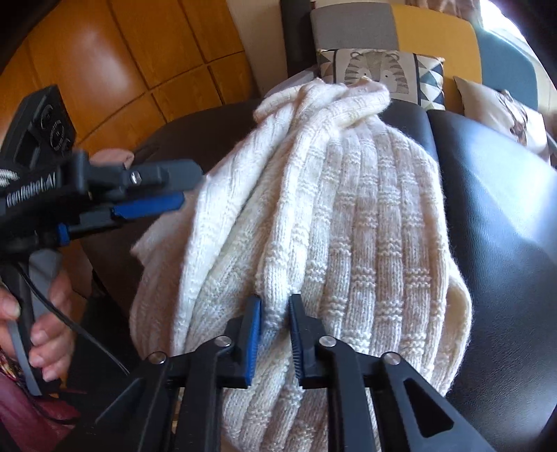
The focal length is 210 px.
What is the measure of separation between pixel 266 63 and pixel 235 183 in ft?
4.56

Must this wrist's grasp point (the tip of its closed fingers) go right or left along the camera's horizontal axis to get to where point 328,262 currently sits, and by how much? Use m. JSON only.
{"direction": "right", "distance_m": 0.033}

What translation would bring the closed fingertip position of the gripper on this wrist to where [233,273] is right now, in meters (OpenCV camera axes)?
(-0.028, -0.016, 0.007)

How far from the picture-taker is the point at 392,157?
17.1cm

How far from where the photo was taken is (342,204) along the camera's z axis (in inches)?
6.11

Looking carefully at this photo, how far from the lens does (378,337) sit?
0.10 meters

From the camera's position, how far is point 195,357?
0.07 meters

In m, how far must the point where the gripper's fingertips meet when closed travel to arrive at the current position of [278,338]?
0.03

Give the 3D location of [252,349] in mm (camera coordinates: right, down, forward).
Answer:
(-9, 43, 79)

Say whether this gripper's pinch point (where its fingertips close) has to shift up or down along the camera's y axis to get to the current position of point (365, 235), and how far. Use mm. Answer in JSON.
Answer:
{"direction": "up", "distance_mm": 41}

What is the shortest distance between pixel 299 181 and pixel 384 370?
138mm

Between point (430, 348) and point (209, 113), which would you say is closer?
point (430, 348)

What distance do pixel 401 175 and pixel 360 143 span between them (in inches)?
2.15

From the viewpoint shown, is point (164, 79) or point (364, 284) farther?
point (164, 79)

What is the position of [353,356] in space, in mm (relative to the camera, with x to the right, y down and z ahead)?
(29, 43, 69)

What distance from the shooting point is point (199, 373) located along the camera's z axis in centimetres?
6.0

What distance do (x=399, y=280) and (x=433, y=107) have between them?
31.76 inches

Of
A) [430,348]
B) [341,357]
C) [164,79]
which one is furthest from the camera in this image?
[164,79]

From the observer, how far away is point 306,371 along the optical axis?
0.224 ft

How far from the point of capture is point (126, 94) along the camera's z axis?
54.0 cm

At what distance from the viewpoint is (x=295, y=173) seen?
0.520ft

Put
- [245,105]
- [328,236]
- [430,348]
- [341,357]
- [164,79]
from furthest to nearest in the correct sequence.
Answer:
[164,79]
[245,105]
[328,236]
[430,348]
[341,357]

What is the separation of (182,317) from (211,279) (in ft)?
0.10

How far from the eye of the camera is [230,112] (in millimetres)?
498

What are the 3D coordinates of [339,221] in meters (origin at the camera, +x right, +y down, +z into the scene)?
(0.046, -0.015, 0.149)

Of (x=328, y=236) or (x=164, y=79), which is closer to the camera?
(x=328, y=236)

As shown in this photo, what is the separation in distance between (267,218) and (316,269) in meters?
0.05
